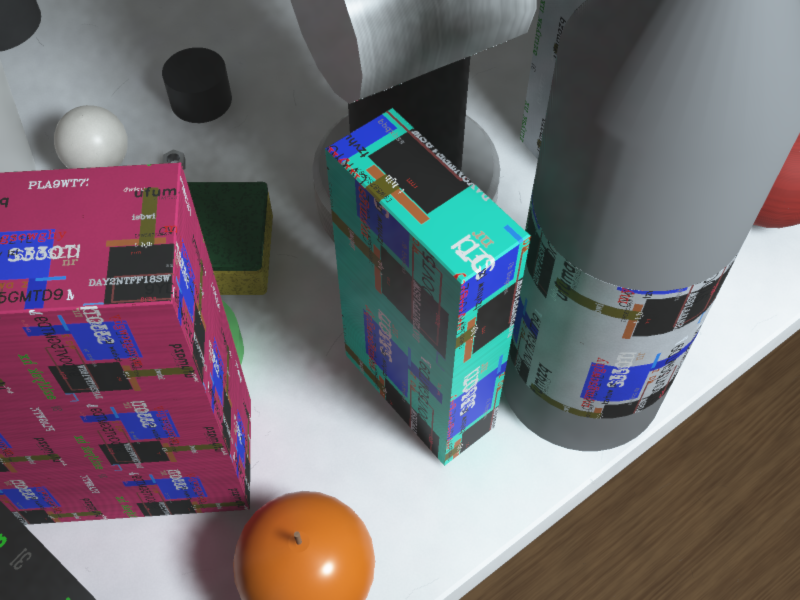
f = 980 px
The ball located at 90,138 has a depth from the camera of 57.6 centimeters.
The camera depth at the cylinder located at 197,85 is 61.2 centimeters.
The vector from the cylinder located at 197,85 to the box located at 423,281 has a length of 29.0 centimeters.
Relative to the camera, the box located at 423,281 sits at a depth of 38.9 centimeters.
The real-world distance between point 169,205 and point 668,341 is approximately 21.5 centimeters.
Point 368,445 appears at a camera distance of 51.3 centimeters.
